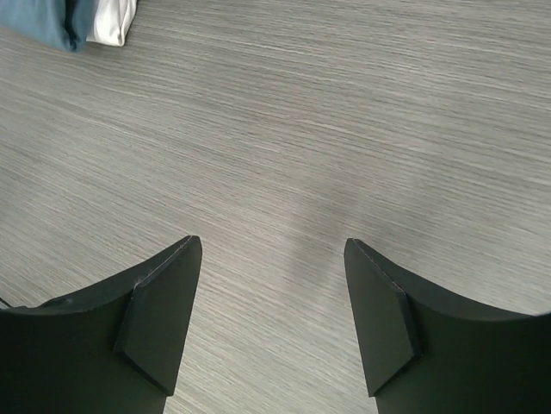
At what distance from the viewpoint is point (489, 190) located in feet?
0.72

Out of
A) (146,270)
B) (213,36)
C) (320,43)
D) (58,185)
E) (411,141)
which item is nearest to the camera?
(146,270)

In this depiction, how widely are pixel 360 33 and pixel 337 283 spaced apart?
189 millimetres

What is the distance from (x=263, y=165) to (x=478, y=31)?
177 millimetres

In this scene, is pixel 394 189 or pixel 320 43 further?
pixel 320 43

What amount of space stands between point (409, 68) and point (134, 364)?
0.25 m

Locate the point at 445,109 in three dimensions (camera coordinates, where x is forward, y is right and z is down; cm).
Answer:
(23.0, 11.6, -6.7)

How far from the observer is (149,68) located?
0.32 m

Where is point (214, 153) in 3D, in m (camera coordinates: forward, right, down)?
(0.292, -0.054, -0.046)

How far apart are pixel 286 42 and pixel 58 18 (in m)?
0.21

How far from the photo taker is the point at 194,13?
0.31m

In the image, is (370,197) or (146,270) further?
(370,197)

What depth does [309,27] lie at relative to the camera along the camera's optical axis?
268 millimetres

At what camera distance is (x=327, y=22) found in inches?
10.36

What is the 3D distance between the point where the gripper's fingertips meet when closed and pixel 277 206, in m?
0.12

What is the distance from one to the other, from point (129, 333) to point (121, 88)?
1.035 feet

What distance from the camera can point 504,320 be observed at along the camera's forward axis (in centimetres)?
4.6

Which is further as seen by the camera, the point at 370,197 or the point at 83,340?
the point at 370,197

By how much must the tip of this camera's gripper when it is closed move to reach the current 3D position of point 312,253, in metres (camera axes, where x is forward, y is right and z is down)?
(0.107, 0.030, 0.017)

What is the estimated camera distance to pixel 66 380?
0.202 ft

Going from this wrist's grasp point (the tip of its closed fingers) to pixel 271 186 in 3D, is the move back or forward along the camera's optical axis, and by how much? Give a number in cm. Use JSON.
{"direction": "forward", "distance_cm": 12.2}

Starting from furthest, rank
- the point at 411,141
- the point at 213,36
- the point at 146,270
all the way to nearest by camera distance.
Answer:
1. the point at 213,36
2. the point at 411,141
3. the point at 146,270

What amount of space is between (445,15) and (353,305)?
217 millimetres

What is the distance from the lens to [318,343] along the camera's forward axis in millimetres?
251

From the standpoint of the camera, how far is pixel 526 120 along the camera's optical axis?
214 millimetres

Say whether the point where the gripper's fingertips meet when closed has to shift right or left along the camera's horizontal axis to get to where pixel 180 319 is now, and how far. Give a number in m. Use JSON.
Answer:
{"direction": "left", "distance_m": 0.032}

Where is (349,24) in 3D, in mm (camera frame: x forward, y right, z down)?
(257, 56, -140)
